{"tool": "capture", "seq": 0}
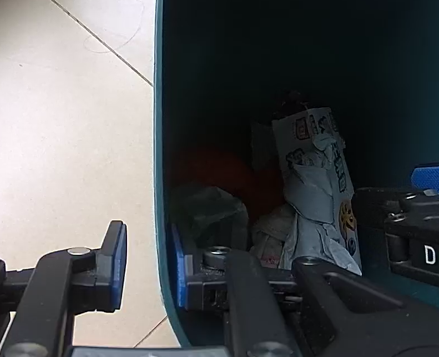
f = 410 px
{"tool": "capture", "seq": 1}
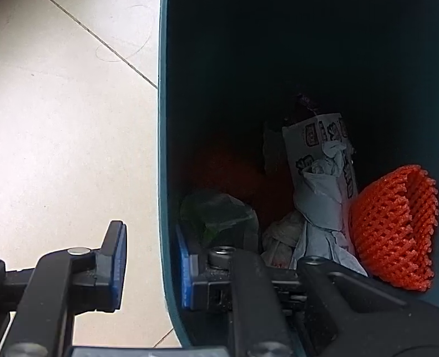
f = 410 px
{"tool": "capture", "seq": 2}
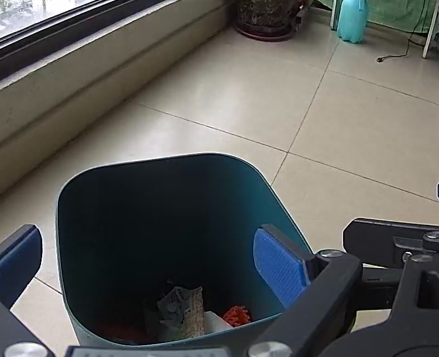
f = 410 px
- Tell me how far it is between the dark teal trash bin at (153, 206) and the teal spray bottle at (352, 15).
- 1680 mm
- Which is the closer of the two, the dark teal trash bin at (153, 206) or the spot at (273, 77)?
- the dark teal trash bin at (153, 206)
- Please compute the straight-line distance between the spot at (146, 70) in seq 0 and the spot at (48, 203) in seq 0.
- 187 mm
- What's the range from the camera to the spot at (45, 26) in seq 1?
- 482 mm
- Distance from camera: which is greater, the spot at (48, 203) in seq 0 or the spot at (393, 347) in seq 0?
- the spot at (48, 203) in seq 0
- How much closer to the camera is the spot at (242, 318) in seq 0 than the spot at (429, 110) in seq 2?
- 1329 mm
